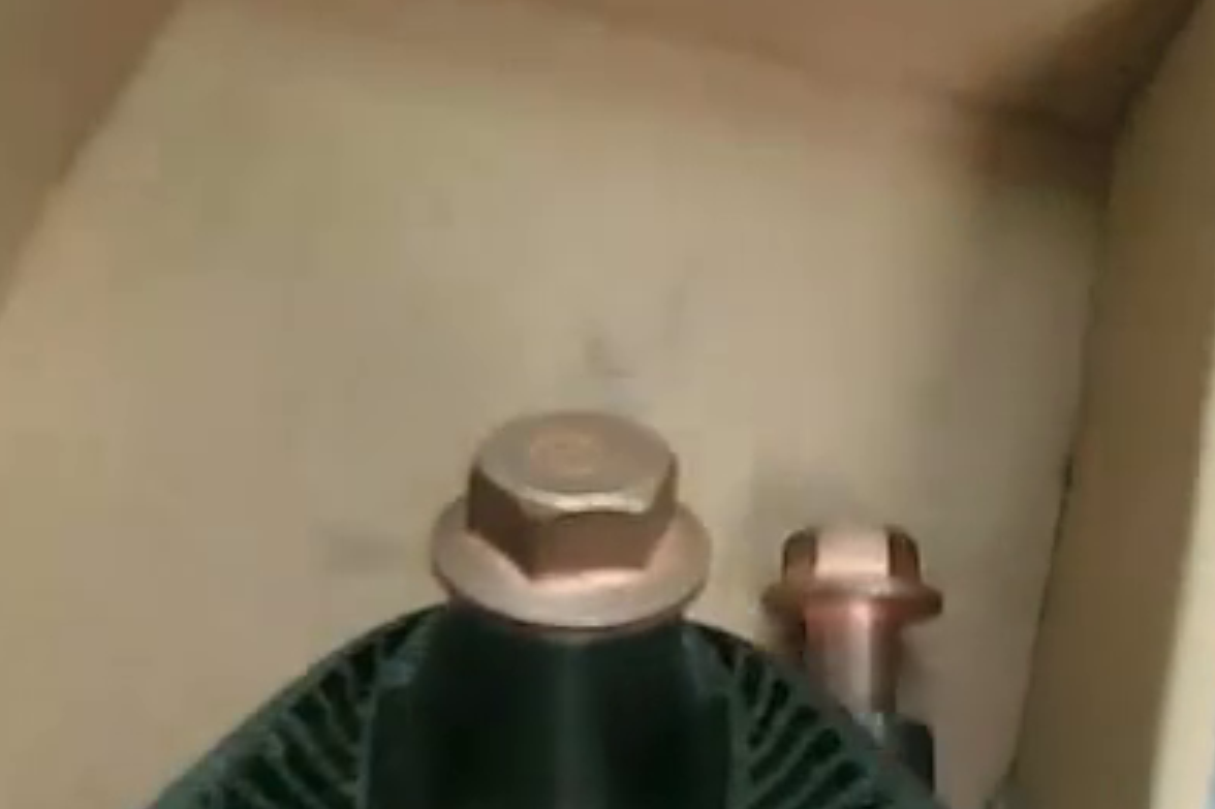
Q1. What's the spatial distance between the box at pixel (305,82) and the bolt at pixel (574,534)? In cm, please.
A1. Approximately 13.1 centimeters

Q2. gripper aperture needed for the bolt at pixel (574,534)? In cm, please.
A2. Approximately 1.9 centimeters

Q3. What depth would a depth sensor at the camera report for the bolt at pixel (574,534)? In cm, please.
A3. Approximately 9.7 centimeters

